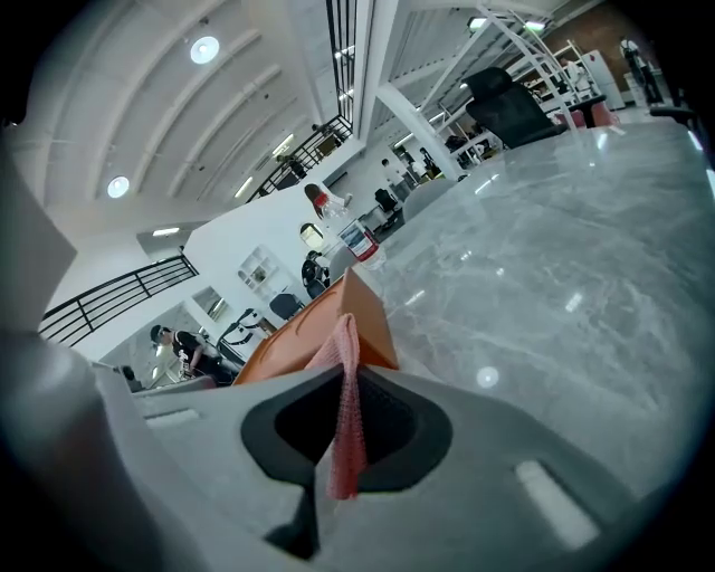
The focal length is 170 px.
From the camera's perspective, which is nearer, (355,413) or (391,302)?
(355,413)

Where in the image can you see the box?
(335,330)

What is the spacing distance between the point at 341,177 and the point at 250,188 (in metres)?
2.808

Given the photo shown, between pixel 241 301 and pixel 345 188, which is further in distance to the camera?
pixel 345 188

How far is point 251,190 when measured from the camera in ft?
14.309

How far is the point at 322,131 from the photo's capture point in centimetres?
383.7

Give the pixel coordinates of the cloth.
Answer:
(344, 415)

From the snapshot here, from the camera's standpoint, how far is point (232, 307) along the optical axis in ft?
12.134

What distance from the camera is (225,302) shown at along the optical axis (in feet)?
11.995

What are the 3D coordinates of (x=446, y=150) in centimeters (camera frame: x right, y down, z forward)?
(147.0, -208.4, 207.7)

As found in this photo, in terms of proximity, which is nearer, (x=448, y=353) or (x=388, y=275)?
(x=448, y=353)

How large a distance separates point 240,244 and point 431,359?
4254 mm

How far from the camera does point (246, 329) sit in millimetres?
3314

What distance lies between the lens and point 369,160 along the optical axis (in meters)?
4.325

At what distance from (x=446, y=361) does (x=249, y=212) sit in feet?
13.799

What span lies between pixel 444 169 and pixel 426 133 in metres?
0.659

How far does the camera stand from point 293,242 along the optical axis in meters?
3.445

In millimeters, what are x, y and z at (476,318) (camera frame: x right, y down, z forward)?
(110, 33, 130)

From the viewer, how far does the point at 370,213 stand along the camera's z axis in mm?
4764
